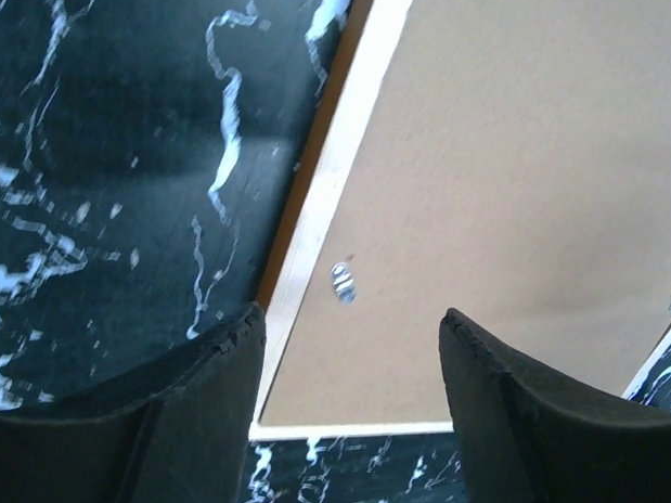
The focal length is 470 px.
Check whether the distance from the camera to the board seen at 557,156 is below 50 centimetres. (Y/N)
Y
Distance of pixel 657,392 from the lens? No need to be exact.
Close to 44 centimetres.
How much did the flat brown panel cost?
I can't tell what the brown panel cost, since nothing in the photo shows its price.
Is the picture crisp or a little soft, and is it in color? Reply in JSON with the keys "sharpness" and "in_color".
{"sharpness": "a little soft", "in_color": true}
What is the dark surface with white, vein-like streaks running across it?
It looks like a black marble-patterned surface, such as a tabletop or a covering printed to look like marble.
